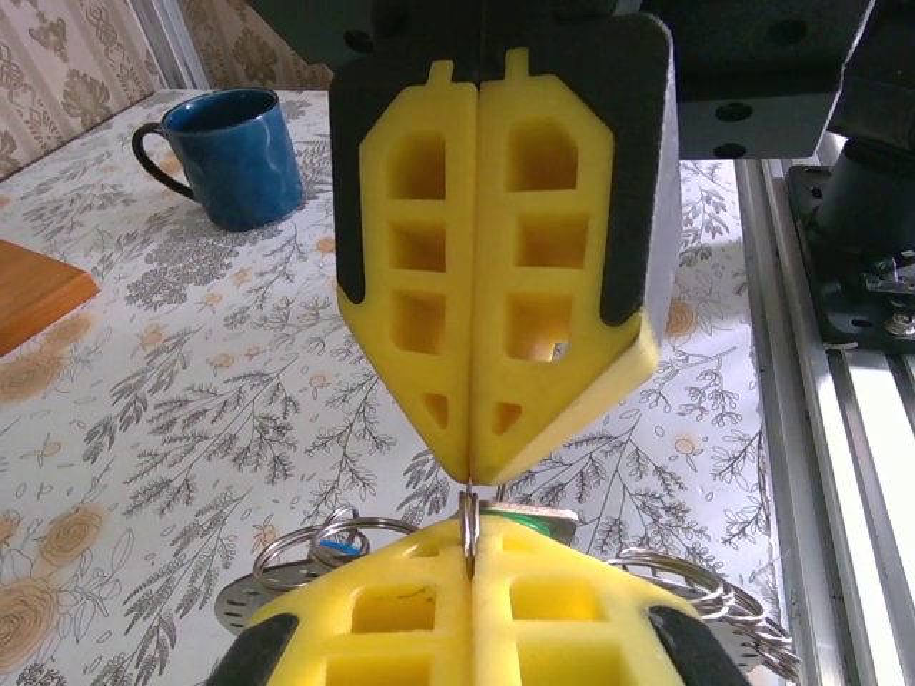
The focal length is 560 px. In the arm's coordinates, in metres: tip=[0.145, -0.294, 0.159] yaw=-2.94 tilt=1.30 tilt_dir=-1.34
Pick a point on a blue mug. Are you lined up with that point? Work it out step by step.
Blue mug: at (236, 150)
Going straight down, the gripper lands: below the picture
Offset right in the picture ≈ -0.173 m
Offset up in the picture ≈ 0.348 m
Picture right, in the arm's axes = (cos(yaw), sin(yaw)) = (cos(-2.94), sin(-2.94)) = (-0.980, -0.200)
Picture up, in the arm's axes = (-sin(yaw), cos(yaw)) = (0.200, -0.980)
Move = offset right × picture right + offset up × picture up = -0.173 × (-0.980, -0.200) + 0.348 × (0.200, -0.980) = (0.239, -0.306) m
New position = tip + move = (0.145, -0.294) + (0.239, -0.306) = (0.384, -0.600) m
Distance to move = √(0.239² + (-0.306)²) = 0.388 m
Lined up (within 0.02 m)? 0.388 ≥ 0.02, so no
